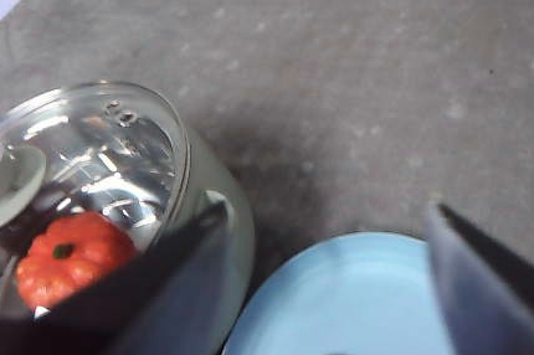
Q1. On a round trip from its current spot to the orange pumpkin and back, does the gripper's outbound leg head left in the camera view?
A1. yes

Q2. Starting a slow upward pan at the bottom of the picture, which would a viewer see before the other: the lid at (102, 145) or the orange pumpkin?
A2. the orange pumpkin

